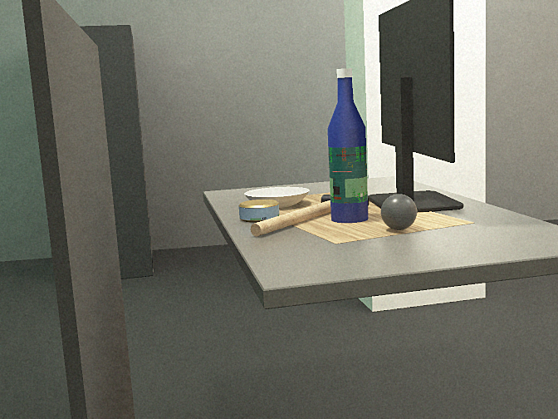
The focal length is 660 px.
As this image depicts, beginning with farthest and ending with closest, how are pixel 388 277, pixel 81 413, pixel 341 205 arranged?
1. pixel 341 205
2. pixel 388 277
3. pixel 81 413

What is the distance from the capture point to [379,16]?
1.644 metres

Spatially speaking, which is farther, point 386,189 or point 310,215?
point 386,189

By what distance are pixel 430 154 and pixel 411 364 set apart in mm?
1235

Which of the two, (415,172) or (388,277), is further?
(415,172)

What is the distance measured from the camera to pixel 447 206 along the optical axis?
137.5 cm

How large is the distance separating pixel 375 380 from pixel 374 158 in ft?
3.213

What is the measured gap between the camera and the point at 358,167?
1288 mm

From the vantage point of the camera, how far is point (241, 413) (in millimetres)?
2064

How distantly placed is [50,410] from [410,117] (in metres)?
1.532

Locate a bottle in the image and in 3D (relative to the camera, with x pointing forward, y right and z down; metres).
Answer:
[347,156], at (1.281, 0.134, -0.103)

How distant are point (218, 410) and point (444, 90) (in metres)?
1.328

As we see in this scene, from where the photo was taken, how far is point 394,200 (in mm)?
1190

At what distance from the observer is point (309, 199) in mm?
1619

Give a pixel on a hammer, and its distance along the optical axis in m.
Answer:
(292, 217), 1.298 m

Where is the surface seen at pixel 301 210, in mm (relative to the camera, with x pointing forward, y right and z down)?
(1333, 46, 3)

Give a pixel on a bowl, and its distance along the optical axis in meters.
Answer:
[279,192], 1.611 meters

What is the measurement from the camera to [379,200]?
1.482 metres

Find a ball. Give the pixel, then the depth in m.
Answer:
[398, 212], 1.180 m

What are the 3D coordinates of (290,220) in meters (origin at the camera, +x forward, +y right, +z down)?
(1.290, 0.022, 0.022)

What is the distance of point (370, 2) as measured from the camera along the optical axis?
2684mm
